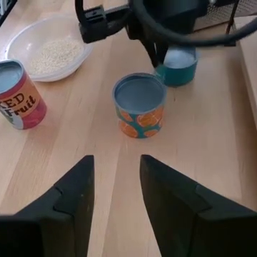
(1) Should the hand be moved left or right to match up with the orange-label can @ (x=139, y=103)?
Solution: Relative to the end effector, the orange-label can @ (x=139, y=103) falls on the right.
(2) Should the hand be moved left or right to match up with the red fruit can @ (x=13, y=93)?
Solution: Relative to the end effector, the red fruit can @ (x=13, y=93) falls on the left.
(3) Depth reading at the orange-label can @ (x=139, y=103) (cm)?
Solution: Seen from the camera, the orange-label can @ (x=139, y=103) lies at a depth of 27.7 cm.
